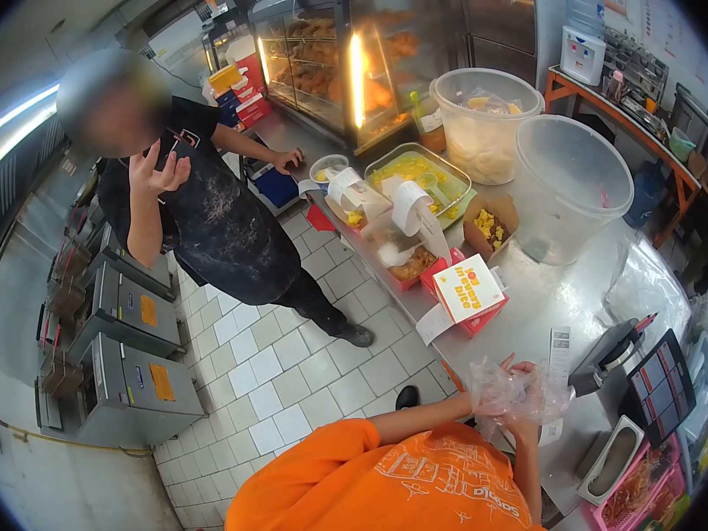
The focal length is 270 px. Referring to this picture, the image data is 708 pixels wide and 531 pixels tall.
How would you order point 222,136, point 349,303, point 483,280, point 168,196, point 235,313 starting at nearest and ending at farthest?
point 483,280 → point 168,196 → point 222,136 → point 349,303 → point 235,313

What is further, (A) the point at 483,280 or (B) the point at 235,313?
(B) the point at 235,313

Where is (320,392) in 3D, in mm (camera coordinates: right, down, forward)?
(-173, 670, 1320)

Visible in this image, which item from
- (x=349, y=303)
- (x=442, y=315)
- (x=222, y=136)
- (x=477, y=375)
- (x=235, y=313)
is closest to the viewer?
(x=477, y=375)

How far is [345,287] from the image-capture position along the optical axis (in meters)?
1.585

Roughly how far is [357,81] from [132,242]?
71.1 centimetres

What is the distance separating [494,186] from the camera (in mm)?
693

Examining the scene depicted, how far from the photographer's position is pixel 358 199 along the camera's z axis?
0.623 meters

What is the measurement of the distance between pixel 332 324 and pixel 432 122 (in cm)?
102.1

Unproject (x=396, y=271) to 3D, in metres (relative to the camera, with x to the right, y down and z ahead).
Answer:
(0.095, 0.014, 0.610)

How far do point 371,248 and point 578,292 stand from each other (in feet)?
1.816

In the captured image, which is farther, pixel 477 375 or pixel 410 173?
pixel 410 173

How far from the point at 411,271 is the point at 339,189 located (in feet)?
0.871

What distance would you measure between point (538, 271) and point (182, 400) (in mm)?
1662

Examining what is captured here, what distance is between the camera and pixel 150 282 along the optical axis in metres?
1.555

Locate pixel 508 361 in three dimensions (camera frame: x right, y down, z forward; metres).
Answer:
(0.300, 0.185, 0.443)

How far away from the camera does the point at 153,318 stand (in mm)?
1327

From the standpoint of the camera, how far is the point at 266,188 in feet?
5.713

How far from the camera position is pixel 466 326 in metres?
0.503

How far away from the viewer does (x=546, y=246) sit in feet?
1.676

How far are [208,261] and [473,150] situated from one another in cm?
89.4

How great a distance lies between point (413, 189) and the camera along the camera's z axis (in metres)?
0.530

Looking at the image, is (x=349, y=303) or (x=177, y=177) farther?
(x=349, y=303)
